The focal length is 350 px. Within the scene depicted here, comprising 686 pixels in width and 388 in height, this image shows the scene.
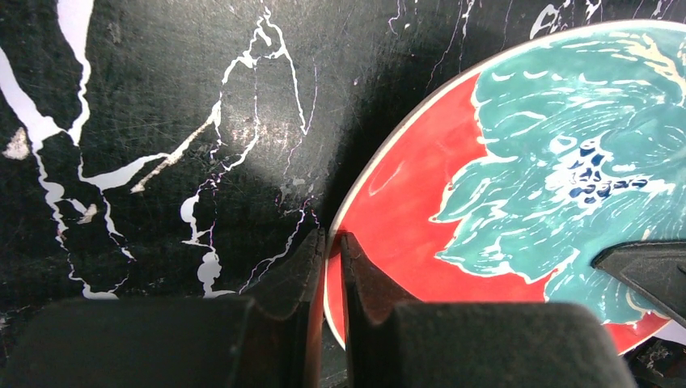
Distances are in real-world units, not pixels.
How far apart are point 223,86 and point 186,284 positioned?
0.234 feet

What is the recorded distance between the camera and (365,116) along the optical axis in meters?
0.138

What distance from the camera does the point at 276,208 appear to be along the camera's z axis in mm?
133

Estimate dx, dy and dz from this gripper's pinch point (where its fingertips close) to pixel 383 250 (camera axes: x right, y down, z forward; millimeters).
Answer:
(24, 7, 11)

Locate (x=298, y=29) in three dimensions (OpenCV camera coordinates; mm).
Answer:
(-12, -53, 110)

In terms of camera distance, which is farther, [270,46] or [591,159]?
[591,159]

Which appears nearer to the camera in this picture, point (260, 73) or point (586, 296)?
point (260, 73)

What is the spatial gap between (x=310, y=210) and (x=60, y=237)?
3.20 inches

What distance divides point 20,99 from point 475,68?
0.437 ft

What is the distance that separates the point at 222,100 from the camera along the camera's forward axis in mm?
106

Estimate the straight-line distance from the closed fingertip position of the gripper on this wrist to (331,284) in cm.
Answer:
2.0

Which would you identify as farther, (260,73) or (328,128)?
(328,128)

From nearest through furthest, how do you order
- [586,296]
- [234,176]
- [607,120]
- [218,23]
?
[218,23] → [234,176] → [607,120] → [586,296]

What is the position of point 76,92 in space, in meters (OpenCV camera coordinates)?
(-0.065, -0.026, 0.086)

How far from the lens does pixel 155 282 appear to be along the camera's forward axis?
0.390 ft

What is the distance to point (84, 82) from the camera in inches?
3.38

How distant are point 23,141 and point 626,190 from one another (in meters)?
0.241

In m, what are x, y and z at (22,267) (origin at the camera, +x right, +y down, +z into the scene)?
(-0.087, 0.019, 0.095)

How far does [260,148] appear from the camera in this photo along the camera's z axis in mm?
119

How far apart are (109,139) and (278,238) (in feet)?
0.223

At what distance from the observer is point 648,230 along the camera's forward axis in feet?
0.619

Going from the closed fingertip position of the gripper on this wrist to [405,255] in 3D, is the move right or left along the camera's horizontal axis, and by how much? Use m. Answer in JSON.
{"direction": "right", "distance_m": 0.036}

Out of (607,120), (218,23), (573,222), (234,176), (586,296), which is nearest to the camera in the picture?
(218,23)

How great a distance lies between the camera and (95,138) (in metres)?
0.092

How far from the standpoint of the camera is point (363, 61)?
0.416ft

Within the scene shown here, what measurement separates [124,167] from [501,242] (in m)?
0.173

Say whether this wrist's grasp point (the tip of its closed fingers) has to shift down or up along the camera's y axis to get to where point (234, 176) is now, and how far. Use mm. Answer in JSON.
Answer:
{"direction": "up", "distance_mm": 25}
